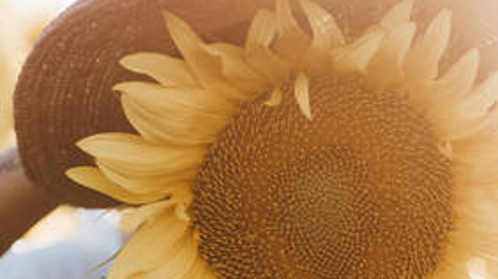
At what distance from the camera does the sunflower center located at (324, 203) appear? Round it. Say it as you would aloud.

Eighty-eight centimetres

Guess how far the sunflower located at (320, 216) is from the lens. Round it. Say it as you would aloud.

Eighty-eight centimetres

